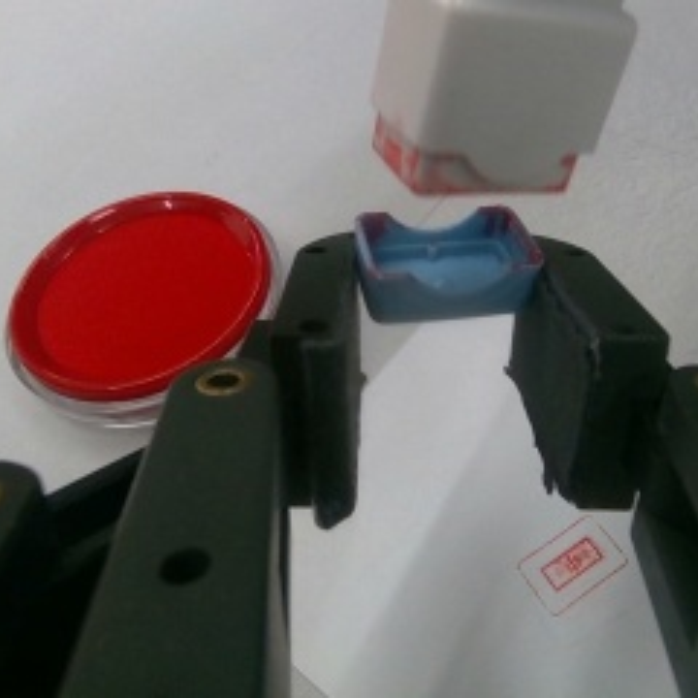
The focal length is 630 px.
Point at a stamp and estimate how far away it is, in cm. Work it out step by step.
Position in the image: (577, 559)
Endpoints: (534, 592), (609, 538)
Span in pixels = √((609 − 534)² + (592 − 538)²) = 92 px
True span ≈ 2.2 cm
Distance from the camera = focal length × true span / span in pixels = 630 × 2.2 / 92 = 15.1 cm
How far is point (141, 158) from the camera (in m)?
0.238
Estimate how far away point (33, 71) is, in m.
0.281
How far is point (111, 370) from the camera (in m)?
0.166
